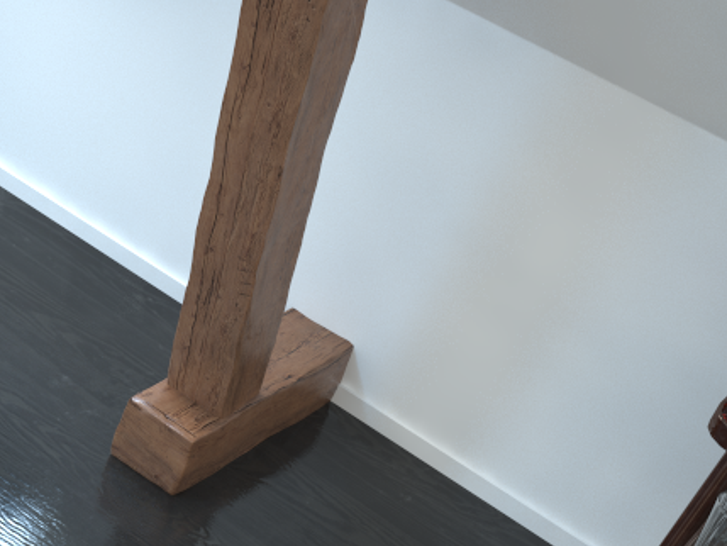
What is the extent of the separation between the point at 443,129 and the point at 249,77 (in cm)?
67

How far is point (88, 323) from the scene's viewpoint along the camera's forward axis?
3.45m

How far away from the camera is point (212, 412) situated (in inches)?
119

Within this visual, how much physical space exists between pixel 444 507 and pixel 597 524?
32 centimetres

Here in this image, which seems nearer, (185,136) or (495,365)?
(495,365)

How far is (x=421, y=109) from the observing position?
10.5 ft

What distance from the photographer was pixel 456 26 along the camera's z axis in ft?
10.2

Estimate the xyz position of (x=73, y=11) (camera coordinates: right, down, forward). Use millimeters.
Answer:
(-690, -624, 3595)

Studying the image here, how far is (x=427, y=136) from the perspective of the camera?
10.5 feet

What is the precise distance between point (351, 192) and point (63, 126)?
2.70ft

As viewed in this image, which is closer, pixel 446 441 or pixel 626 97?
pixel 626 97

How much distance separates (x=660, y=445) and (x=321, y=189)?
0.91 metres

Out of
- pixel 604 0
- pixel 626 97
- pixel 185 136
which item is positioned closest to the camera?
pixel 604 0

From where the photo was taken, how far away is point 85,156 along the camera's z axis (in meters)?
3.70

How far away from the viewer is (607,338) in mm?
3129

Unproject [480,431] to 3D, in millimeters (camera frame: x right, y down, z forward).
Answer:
(254, 348, 3335)

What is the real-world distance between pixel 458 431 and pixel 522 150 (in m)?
0.65

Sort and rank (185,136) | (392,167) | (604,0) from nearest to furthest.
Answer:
(604,0) < (392,167) < (185,136)

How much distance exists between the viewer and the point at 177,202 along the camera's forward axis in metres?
3.59

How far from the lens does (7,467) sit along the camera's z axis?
2908 mm

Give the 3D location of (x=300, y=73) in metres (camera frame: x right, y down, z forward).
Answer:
(-0.11, -0.33, 2.57)

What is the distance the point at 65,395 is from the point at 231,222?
651 millimetres
